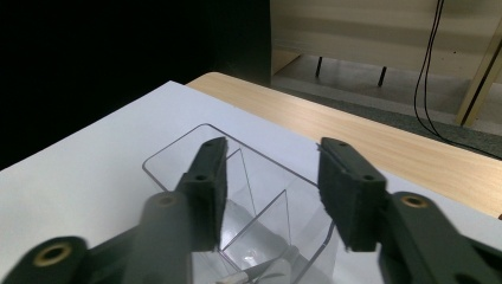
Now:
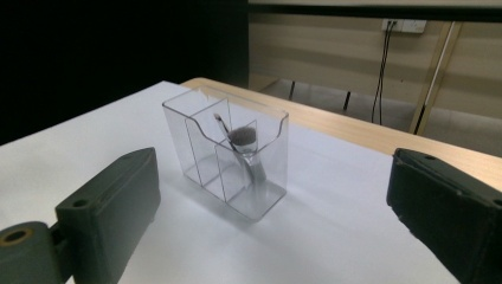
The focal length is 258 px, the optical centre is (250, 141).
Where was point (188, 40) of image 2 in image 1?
[201, 21]
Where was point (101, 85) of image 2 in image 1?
[106, 82]
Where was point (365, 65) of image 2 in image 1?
[408, 36]
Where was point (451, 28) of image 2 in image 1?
out of view
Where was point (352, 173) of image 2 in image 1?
hidden
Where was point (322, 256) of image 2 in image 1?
out of view
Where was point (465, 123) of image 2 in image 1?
out of view
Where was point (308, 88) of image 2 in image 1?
[337, 62]
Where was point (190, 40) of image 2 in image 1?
[202, 21]
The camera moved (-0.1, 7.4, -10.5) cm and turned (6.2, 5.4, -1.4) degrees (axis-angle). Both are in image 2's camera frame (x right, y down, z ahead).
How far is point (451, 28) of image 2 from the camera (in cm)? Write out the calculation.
Match in image 1: out of view, so can't triangulate
Estimated depth ~ 104.9 cm
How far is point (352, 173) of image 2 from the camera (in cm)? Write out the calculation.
Match in image 1: hidden, so can't triangulate
Estimated depth ~ 30.8 cm
